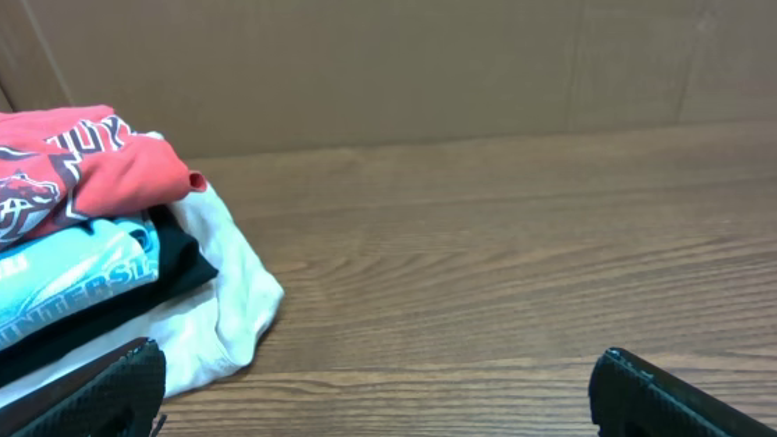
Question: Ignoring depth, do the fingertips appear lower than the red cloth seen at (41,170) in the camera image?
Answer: yes

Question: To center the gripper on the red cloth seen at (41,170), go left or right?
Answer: left

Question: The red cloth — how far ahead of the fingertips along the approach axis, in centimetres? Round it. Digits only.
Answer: 17

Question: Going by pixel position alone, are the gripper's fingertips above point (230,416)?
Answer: yes

